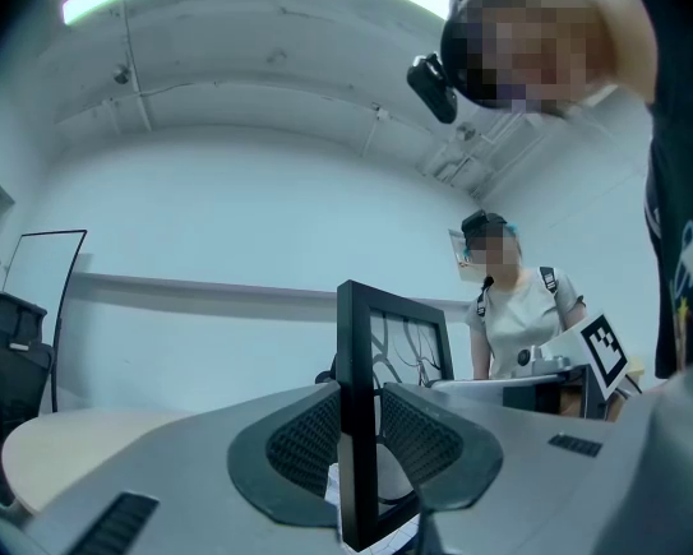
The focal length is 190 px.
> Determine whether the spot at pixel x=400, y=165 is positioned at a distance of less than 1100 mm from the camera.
nope
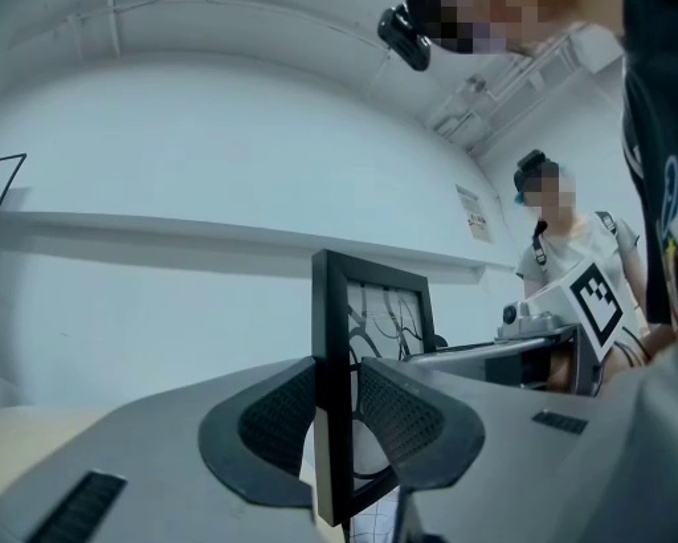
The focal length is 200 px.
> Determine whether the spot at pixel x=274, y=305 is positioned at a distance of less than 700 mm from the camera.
nope
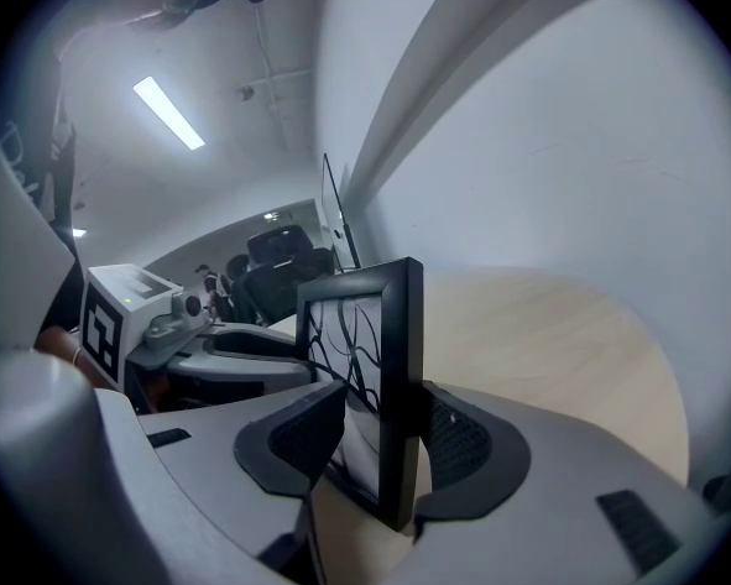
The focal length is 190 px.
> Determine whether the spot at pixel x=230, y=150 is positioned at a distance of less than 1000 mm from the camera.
nope
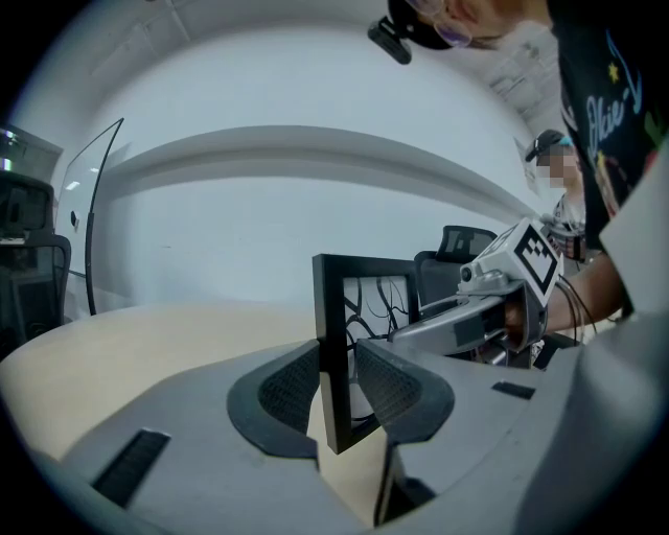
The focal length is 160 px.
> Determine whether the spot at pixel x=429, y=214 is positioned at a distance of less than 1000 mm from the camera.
yep
